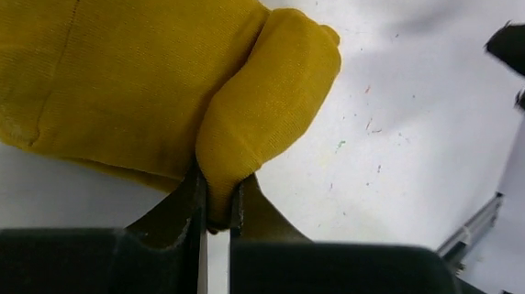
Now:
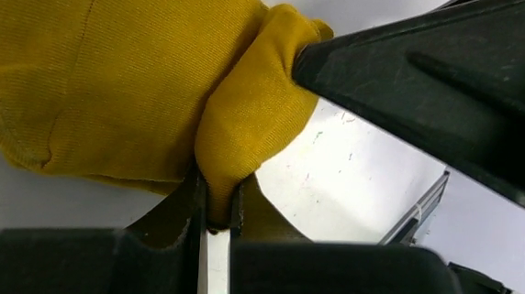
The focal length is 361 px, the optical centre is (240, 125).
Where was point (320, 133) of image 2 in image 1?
[343, 142]
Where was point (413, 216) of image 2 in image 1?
[460, 240]
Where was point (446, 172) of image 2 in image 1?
[499, 194]
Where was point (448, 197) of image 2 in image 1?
[502, 221]
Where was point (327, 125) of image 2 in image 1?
[350, 134]
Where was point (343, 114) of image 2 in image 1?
[368, 124]
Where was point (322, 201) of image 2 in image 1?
[349, 214]
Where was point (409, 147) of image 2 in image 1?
[449, 163]
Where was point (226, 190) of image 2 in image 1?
on the gripper
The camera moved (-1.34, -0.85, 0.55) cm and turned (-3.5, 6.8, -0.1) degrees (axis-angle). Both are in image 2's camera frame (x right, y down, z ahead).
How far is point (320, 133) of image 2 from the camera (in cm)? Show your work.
Same point in image 1: (343, 142)
Lens distortion: small
With the camera's turn undone = (343, 142) rotated by (3.5, -6.8, 0.1) degrees = (298, 120)
Disparity in x = 298 - 320 = -22 px
Pixels from centre = 298 - 240 = 58 px
Depth = (focal length × move right - pixels from centre × move ahead) / disparity = (361 × (-1.34) - 58 × 0.55) / (-22) = (-483.74 - 31.9) / (-22) = -515.64 / (-22) = 23.4 cm
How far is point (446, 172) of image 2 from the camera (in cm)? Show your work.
Same point in image 1: (499, 194)
Lens distortion: small
With the camera's turn undone = (499, 194) rotated by (3.5, -6.8, 0.1) degrees = (437, 168)
Disparity in x = 437 - 446 = -9 px, too small to triangulate
Depth by eye ≈ 70.3 cm
